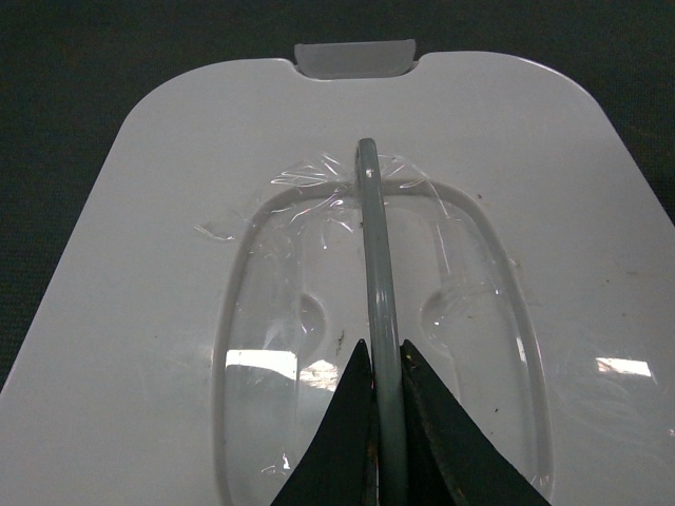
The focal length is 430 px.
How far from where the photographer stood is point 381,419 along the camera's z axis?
3.06 inches

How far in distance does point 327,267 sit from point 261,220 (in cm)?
3.2

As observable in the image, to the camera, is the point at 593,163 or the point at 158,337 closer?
the point at 158,337

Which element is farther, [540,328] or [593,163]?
[593,163]

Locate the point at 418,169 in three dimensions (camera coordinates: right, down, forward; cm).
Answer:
(2.8, -3.7, 16.7)

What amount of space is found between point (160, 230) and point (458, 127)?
0.416ft

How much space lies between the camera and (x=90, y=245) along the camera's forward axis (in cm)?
14.9

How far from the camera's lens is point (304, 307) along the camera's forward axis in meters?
0.14

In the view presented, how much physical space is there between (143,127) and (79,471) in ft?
0.46

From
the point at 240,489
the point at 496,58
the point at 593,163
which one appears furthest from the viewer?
the point at 496,58

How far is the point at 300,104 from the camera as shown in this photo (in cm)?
19.0

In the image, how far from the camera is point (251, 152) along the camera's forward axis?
0.573ft

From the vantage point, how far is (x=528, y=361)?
0.12 metres

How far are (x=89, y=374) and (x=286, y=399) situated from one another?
0.06 meters

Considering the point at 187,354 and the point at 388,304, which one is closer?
the point at 388,304

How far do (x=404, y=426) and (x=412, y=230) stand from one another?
3.34 inches

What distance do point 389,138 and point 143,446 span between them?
5.51 inches

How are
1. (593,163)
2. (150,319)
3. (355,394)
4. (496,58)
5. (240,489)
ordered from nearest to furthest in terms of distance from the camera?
(355,394) < (240,489) < (150,319) < (593,163) < (496,58)

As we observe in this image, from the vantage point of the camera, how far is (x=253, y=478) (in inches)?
4.36

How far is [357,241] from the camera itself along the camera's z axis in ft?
0.49

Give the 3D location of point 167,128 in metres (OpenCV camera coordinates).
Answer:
(-0.078, -0.059, 0.186)

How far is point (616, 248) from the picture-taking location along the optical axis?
0.471 feet

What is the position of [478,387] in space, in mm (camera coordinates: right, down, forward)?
(37, 36, 120)
